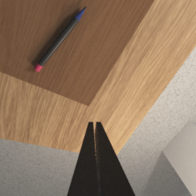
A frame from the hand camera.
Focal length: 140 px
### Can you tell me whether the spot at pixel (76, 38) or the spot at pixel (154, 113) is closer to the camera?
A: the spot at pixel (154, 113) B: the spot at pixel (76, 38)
B: the spot at pixel (76, 38)

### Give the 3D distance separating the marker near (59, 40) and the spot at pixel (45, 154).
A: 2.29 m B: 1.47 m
B: 1.47 m

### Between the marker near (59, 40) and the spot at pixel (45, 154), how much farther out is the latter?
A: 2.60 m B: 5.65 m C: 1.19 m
C: 1.19 m

